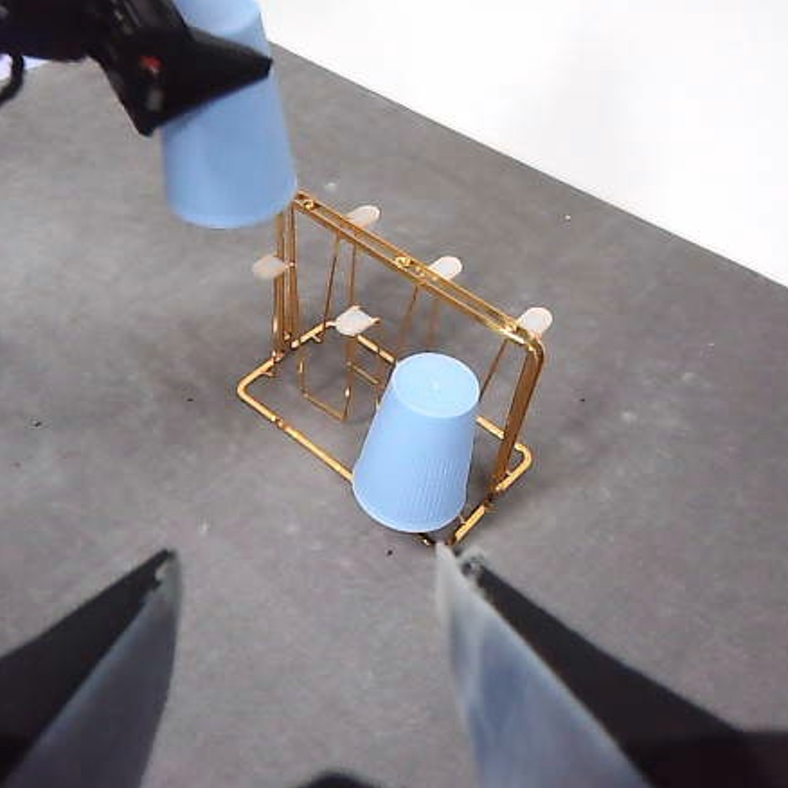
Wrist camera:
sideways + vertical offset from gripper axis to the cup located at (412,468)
right: 5.7 centimetres, then down: 14.8 centimetres
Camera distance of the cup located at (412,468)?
51.8 centimetres
